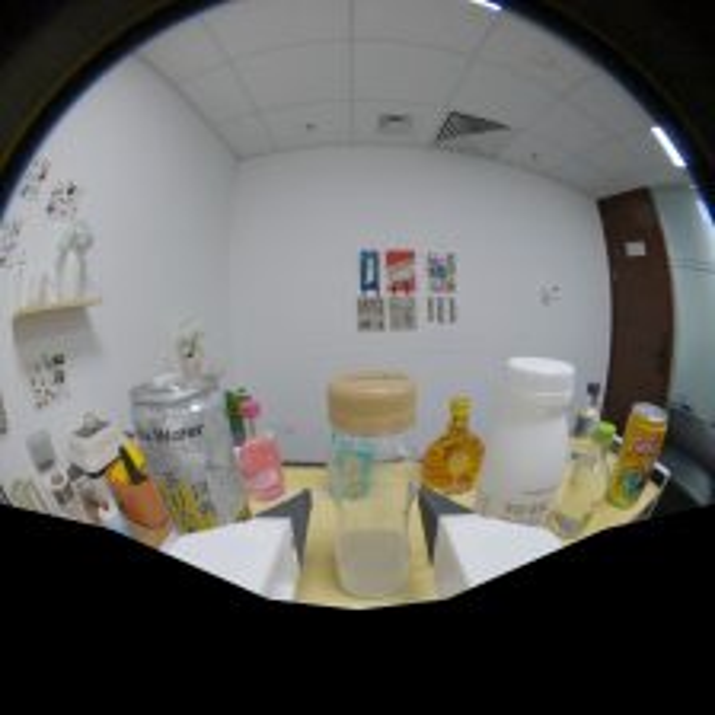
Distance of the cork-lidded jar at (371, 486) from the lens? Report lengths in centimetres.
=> 10.7 centimetres
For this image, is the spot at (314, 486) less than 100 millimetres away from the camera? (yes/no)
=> no
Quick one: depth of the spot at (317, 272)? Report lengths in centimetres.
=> 186.3 centimetres
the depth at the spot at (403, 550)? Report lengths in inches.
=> 4.7 inches
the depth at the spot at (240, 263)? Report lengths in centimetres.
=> 183.4 centimetres
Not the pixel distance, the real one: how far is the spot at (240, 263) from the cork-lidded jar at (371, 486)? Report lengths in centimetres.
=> 207.3 centimetres
